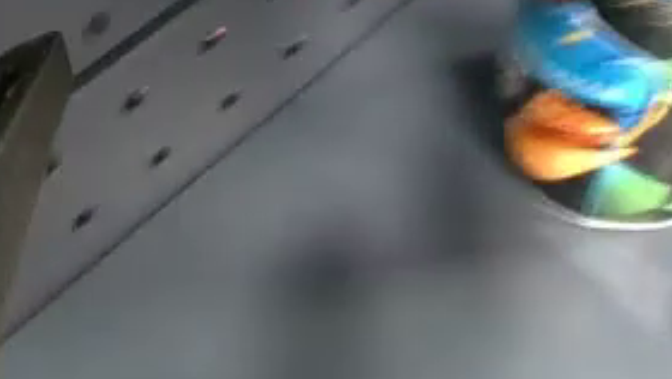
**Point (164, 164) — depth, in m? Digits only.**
0.203

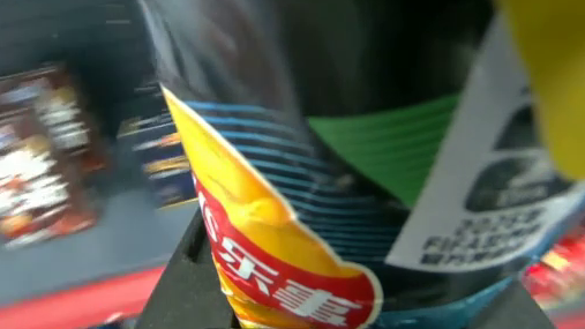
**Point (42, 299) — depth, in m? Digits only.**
0.353

